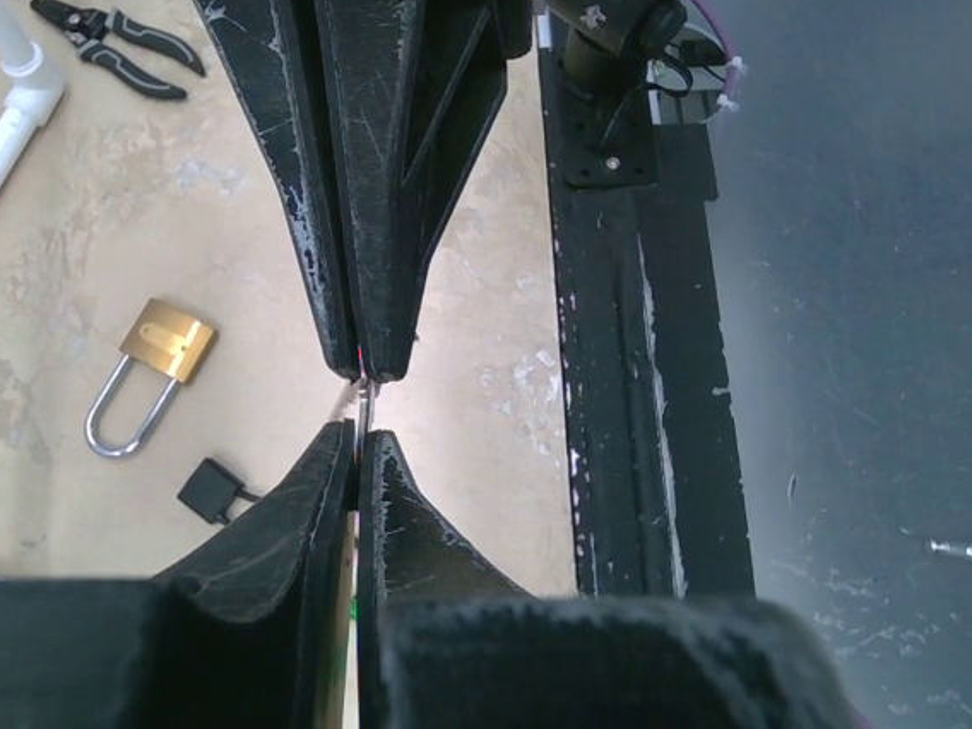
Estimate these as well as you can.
Looking at this picture, how long is the lock seen at [168, 339]?
[A] 20.7 centimeters [B] 11.7 centimeters
Answer: B
